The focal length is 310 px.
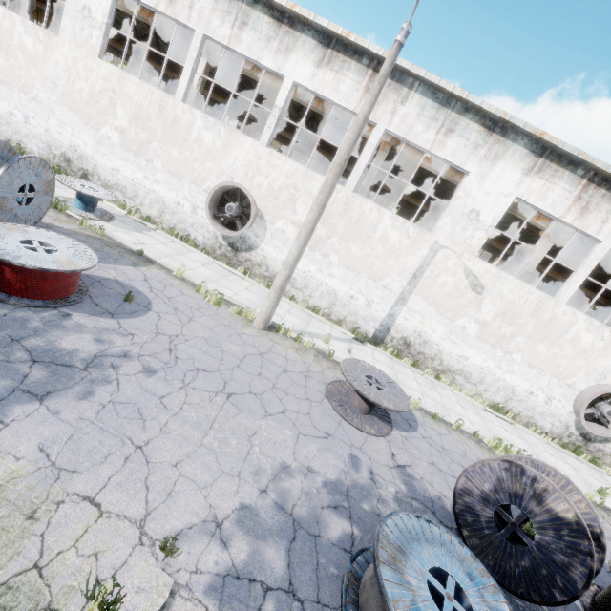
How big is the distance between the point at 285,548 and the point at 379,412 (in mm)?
5059

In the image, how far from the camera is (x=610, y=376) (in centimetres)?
1285

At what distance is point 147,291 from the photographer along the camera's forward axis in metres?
8.68

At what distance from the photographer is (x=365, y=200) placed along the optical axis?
12.7m

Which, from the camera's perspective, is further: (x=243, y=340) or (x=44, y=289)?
(x=243, y=340)

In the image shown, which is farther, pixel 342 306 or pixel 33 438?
pixel 342 306

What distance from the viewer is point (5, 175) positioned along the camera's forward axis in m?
7.11

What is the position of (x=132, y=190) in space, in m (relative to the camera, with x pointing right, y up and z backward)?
(-8.07, 5.36, -14.23)

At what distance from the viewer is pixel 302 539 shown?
4.44m

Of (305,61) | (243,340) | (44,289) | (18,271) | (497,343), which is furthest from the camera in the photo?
(497,343)

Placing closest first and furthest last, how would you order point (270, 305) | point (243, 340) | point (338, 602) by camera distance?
point (338, 602) → point (243, 340) → point (270, 305)

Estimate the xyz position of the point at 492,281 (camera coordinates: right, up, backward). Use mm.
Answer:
(7756, 1012, -12695)

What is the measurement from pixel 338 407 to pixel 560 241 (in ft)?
77.9

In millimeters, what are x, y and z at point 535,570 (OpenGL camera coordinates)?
(3726, -4299, -4957)

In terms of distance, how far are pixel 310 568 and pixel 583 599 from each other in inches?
239

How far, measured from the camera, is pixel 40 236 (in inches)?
267

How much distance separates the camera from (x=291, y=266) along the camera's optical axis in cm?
925

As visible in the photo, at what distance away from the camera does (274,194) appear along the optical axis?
13.2 m

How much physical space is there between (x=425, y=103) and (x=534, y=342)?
10.7 meters

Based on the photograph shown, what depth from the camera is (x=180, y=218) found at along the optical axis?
46.5 ft

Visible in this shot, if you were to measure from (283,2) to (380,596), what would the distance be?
16.5 metres

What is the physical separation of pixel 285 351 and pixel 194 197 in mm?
8921

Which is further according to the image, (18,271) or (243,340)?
(243,340)
